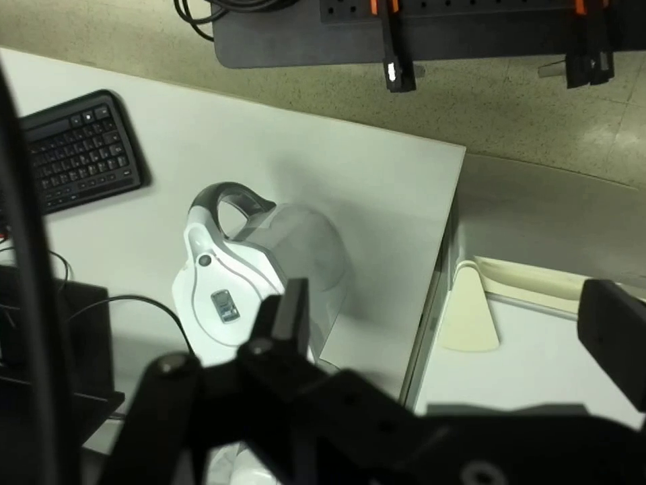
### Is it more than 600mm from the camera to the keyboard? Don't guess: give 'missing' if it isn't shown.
Yes.

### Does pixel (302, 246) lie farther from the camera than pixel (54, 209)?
No.

